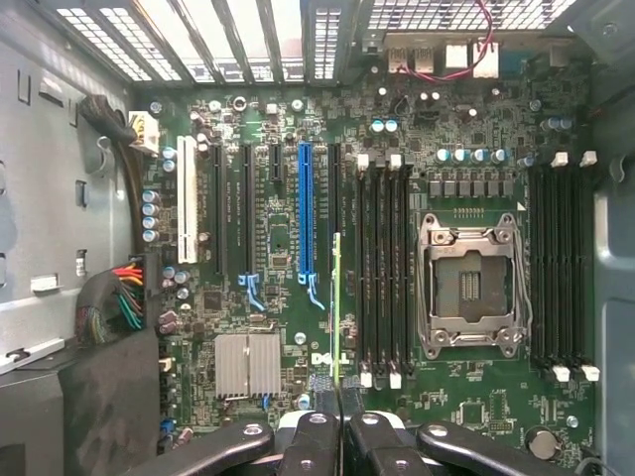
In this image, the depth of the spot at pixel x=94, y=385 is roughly 7.1 inches.
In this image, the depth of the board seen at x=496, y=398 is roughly 10.9 inches.
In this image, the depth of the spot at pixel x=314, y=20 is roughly 7.6 inches.
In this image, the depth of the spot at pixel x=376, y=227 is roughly 10.8 inches.
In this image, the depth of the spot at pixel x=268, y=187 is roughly 10.9 inches.
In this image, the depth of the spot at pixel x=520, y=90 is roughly 10.9 inches.
